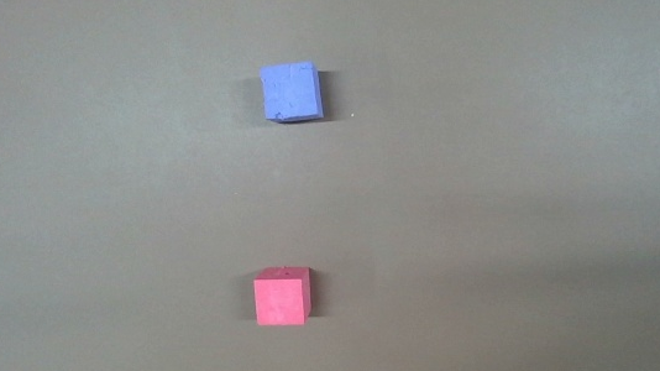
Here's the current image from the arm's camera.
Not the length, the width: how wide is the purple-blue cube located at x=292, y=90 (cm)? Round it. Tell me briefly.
To grasp the purple-blue cube located at x=292, y=90, the gripper must open about 6 cm.
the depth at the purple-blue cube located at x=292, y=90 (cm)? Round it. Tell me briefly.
The distance from the camera to the purple-blue cube located at x=292, y=90 is 55 cm.
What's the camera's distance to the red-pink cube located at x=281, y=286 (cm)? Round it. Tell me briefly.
Measured from the camera, the red-pink cube located at x=281, y=286 is 59 cm away.
